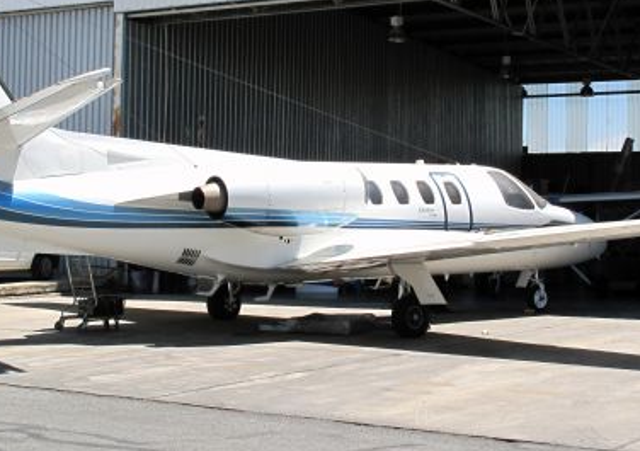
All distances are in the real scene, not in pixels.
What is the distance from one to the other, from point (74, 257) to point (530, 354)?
26.2 feet

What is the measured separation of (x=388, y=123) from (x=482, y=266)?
15.7m

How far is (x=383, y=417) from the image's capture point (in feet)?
35.0

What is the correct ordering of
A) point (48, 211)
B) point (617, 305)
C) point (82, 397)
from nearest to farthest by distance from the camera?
1. point (82, 397)
2. point (48, 211)
3. point (617, 305)

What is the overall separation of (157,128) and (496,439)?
1827 centimetres

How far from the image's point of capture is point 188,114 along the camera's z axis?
2754 cm

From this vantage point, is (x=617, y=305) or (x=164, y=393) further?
(x=617, y=305)

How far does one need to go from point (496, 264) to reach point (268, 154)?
1073cm

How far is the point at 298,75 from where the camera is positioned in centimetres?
3115

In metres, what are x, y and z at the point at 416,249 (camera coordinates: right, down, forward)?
(1.51, 0.37, 17.05)

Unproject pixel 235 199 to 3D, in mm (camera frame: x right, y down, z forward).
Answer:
(-1334, -405, 17104)

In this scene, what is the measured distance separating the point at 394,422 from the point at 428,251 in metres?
6.70

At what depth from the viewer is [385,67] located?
35.3 metres

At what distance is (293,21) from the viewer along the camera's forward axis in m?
30.8

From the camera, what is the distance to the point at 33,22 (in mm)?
28439

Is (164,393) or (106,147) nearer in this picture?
(164,393)

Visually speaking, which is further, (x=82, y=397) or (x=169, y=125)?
(x=169, y=125)

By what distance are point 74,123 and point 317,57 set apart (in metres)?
7.86

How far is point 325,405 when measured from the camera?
11.4 meters

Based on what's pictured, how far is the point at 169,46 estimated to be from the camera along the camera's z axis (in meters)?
27.1

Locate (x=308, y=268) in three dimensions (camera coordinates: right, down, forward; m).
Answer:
(-0.18, 0.71, 17.97)

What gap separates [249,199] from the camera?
1729 centimetres

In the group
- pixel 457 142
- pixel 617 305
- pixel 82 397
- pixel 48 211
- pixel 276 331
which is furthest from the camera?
pixel 457 142
